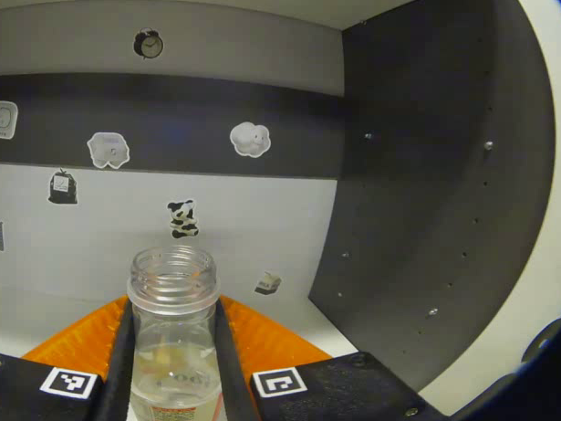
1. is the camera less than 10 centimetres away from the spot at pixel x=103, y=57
No.
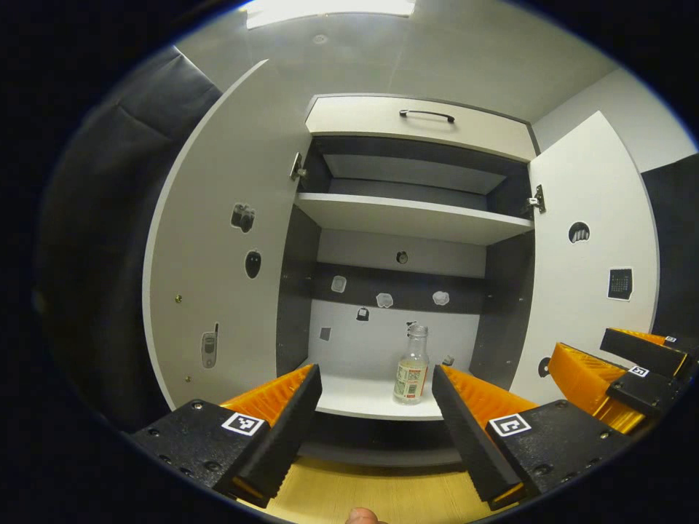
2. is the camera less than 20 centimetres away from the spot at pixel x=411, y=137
No.
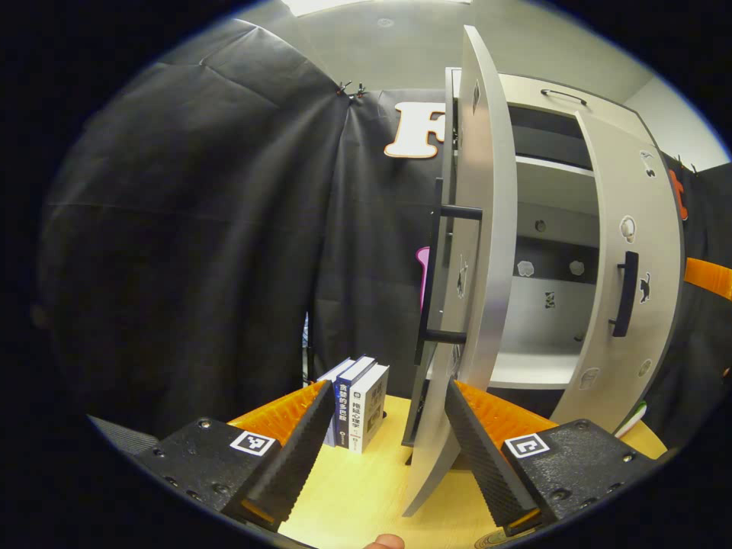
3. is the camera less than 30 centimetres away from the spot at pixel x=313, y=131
No.
